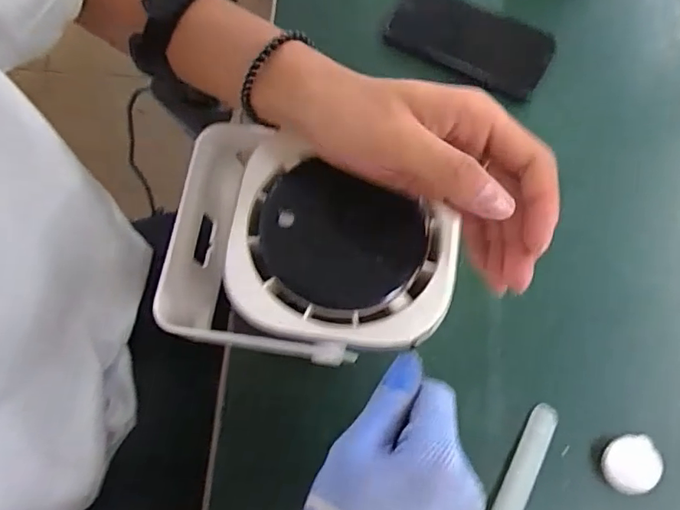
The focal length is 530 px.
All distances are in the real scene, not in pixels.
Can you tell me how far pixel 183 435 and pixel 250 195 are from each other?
32.1cm

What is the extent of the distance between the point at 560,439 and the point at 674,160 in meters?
0.273

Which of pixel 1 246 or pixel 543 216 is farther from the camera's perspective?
pixel 1 246

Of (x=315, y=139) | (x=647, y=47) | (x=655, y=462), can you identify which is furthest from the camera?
(x=647, y=47)

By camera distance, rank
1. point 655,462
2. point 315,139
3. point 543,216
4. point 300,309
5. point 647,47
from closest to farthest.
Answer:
1. point 543,216
2. point 315,139
3. point 300,309
4. point 655,462
5. point 647,47

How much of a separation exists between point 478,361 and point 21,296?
1.125 ft

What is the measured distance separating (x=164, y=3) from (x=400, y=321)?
0.251m

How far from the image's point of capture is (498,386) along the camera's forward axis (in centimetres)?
41.7

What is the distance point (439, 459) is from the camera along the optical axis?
26.4 centimetres

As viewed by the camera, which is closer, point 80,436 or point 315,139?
point 315,139

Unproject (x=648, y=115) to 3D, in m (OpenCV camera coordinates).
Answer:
(0.289, -0.131, 0.499)

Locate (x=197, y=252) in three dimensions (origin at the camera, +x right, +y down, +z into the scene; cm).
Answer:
(-10.7, -0.2, 40.3)

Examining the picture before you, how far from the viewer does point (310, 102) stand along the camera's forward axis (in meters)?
0.283

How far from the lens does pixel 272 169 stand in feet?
1.146

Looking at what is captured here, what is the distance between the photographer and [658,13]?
1.716 feet

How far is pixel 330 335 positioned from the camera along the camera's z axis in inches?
12.53

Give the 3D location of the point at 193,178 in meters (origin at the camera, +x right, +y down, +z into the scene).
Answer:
(-0.108, -0.056, 0.392)

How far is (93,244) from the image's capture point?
16.56 inches

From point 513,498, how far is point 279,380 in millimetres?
271

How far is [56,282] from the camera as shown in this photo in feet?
1.293

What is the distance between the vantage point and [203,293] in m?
0.408

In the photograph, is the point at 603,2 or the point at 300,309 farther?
the point at 603,2

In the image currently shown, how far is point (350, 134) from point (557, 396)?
0.912 feet
